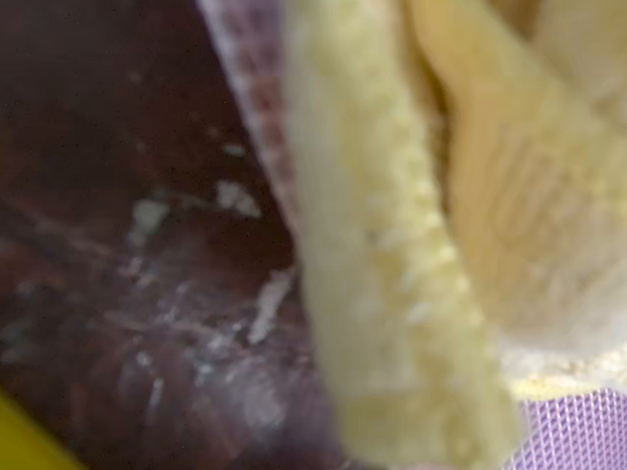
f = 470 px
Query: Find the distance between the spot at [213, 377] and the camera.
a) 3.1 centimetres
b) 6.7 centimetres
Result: b
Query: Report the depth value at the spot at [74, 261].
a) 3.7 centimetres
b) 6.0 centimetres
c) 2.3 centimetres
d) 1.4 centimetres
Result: b
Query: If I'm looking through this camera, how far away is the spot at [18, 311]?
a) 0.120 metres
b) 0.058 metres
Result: b
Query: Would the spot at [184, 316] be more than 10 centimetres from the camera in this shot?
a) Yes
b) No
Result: b
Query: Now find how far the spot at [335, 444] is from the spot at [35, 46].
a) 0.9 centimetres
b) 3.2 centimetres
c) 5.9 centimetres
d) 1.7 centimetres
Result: c
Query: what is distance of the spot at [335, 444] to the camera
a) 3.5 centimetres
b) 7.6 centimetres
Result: b
